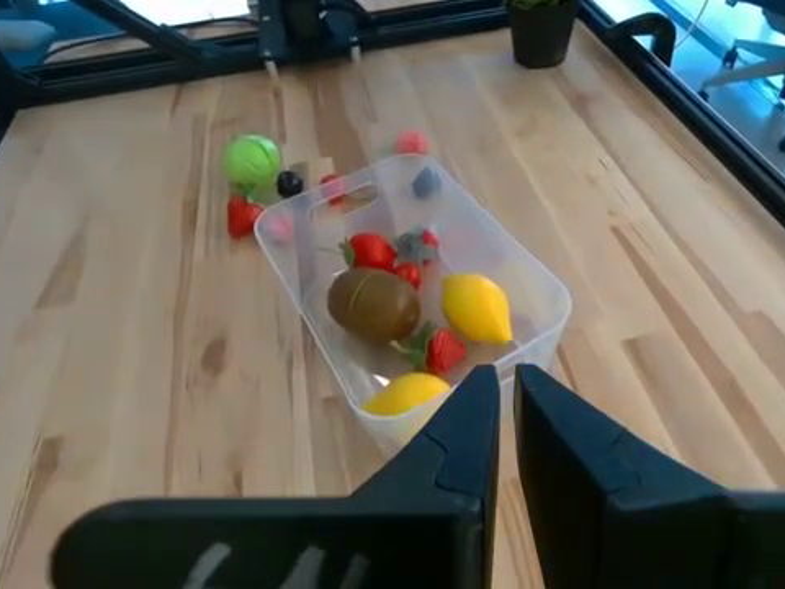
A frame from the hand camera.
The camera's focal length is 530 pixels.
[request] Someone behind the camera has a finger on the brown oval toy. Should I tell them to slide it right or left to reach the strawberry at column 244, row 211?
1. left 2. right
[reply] 1
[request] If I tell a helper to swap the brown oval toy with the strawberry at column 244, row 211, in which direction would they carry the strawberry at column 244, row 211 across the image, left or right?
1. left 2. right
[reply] 2
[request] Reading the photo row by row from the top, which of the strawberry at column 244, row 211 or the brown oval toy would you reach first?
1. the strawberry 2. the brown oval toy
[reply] 1
